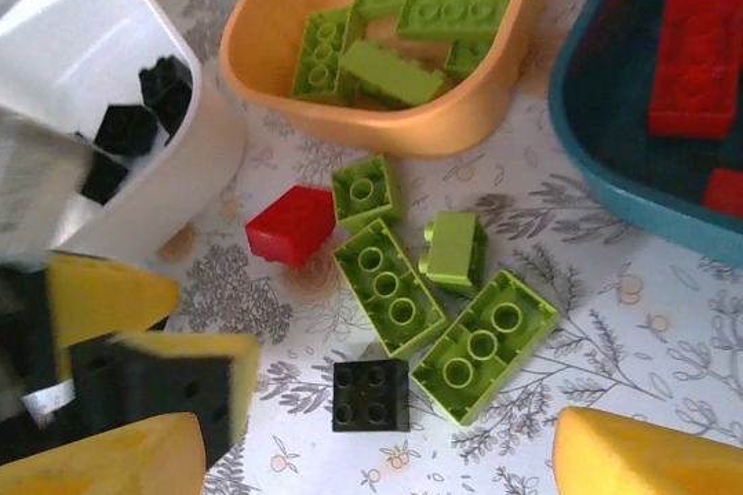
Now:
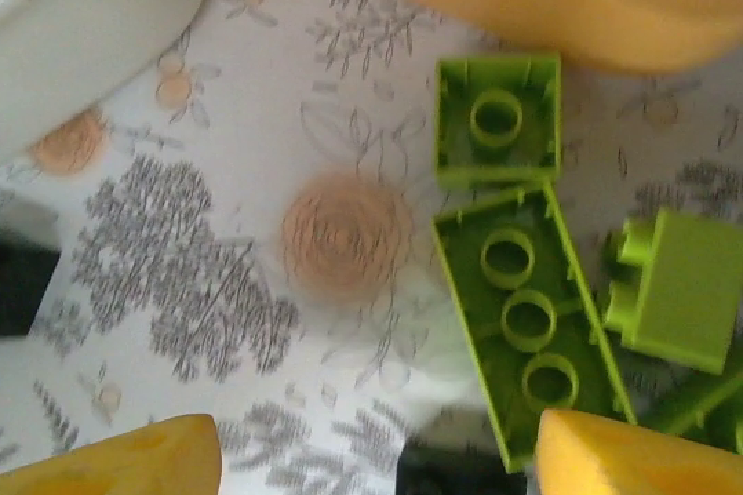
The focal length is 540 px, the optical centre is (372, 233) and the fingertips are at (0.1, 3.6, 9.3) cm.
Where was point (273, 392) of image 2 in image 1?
[281, 354]
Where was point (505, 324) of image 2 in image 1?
[375, 291]
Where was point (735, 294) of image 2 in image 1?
[468, 243]
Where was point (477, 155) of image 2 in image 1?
[356, 210]
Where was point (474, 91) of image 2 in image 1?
[350, 181]
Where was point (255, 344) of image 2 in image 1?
[271, 330]
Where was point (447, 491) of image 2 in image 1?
[355, 373]
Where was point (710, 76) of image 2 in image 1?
[488, 150]
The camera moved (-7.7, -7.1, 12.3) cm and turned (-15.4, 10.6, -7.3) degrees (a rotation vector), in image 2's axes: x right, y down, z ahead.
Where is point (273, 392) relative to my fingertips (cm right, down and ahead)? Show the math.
In image 1: (281, 354)
Lens distortion: small
Corrected for the turn = (281, 354) rotated by (15.4, -10.6, 7.3) degrees = (170, 190)
Parallax in y = 190 - 392 = -202 px
Pixels from centre = 190 - 233 = -43 px
Depth = (focal length * move down - pixels from centre * move ahead) / parallax = (540 * (-7.1) - (-43) * 12.3) / (-202) = (-3834 - (-528.9)) / (-202) = -3305.1 / (-202) = 16.4 cm
Right of the camera = (x - centre x) * depth / focal length = (273 - 372) * 16.4 / 540 = -3.0 cm
Down from the camera = (y - centre y) * depth / focal length = (392 - 233) * 16.4 / 540 = 4.8 cm
From the fingertips = (right, down, depth) - fingertips = (-3.0, 4.8, 16.4) - (0.1, 3.6, 9.3) = (-3.1, 1.2, 7.1) cm
Between the fingers? no
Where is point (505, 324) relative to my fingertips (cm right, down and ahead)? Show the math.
In image 1: (375, 291)
Lens distortion: small
Corrected for the turn = (375, 291) rotated by (15.4, -10.6, 7.3) degrees = (275, 138)
Parallax in x = 275 - 505 = -230 px
Pixels from centre = 275 - 372 = -97 px
Depth = (focal length * move right - pixels from centre * move ahead) / parallax = (540 * (-7.7) - (-97) * 12.3) / (-230) = (-4158 - (-1193.1)) / (-230) = -2964.9 / (-230) = 12.9 cm
Right of the camera = (x - centre x) * depth / focal length = (505 - 372) * 12.9 / 540 = 3.2 cm
Down from the camera = (y - centre y) * depth / focal length = (324 - 233) * 12.9 / 540 = 2.2 cm
From the fingertips = (right, down, depth) - fingertips = (3.2, 2.2, 12.9) - (0.1, 3.6, 9.3) = (3.1, -1.4, 3.6) cm
Between the fingers? no
